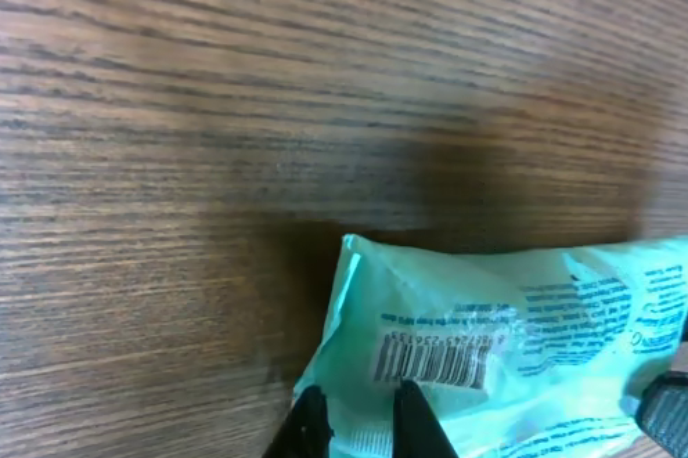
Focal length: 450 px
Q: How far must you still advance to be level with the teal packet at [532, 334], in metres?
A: 0.017 metres
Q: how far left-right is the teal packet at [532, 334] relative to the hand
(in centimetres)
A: 4.1 centimetres right
